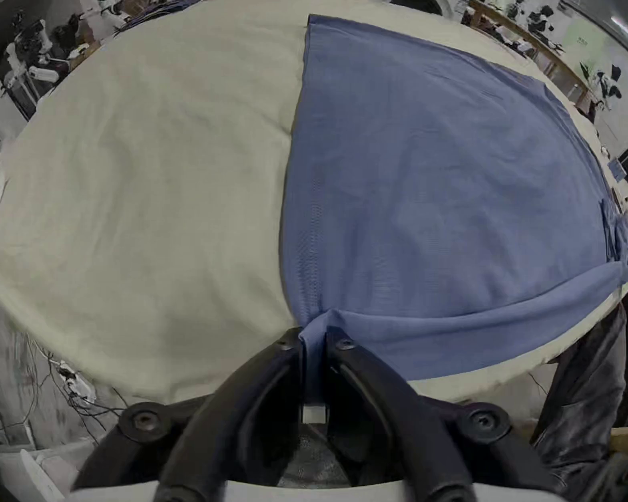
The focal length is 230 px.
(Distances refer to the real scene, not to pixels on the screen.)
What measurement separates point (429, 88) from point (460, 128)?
6.4 cm

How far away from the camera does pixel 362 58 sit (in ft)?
0.68

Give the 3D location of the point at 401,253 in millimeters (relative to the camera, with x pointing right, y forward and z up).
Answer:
(58, 143, -2)

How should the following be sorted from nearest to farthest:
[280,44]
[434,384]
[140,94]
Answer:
[434,384]
[140,94]
[280,44]

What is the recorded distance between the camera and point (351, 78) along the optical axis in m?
0.19

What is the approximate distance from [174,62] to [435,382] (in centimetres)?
44.8

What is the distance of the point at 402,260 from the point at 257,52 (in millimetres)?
283

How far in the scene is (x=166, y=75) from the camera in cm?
18.0

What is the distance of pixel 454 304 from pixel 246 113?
224 mm

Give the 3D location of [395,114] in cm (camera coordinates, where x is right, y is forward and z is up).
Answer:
(7.8, 17.9, 12.7)

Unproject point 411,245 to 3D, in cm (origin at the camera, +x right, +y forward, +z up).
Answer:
(6.5, 14.3, 0.3)

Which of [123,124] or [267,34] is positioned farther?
[267,34]

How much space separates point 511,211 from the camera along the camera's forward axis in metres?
0.15

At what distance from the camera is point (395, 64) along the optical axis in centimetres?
20.7

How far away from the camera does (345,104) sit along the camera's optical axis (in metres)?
0.18

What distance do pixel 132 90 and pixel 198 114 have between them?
0.15m

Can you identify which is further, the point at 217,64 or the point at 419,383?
the point at 217,64

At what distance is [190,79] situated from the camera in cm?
17.5

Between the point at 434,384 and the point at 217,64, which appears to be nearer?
the point at 434,384

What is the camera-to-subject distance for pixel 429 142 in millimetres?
178

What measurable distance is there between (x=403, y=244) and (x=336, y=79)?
0.18 metres

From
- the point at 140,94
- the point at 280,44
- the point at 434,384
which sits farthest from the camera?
the point at 280,44

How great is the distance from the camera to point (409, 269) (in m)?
0.14
